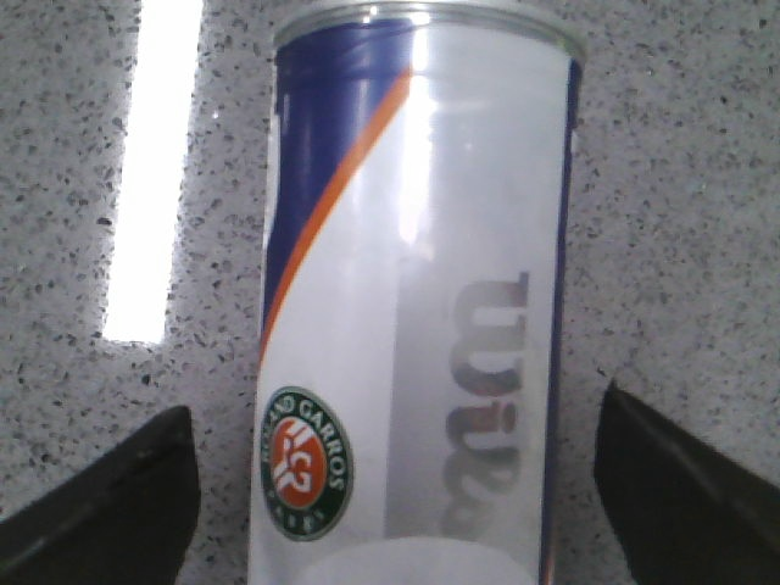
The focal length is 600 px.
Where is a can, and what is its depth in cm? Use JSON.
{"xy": [413, 243], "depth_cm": 9.5}
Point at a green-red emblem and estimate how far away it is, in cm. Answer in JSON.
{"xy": [306, 463], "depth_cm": 10.0}
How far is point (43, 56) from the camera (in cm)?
16.7
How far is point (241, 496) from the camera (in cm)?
18.0
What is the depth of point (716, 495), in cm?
7.8
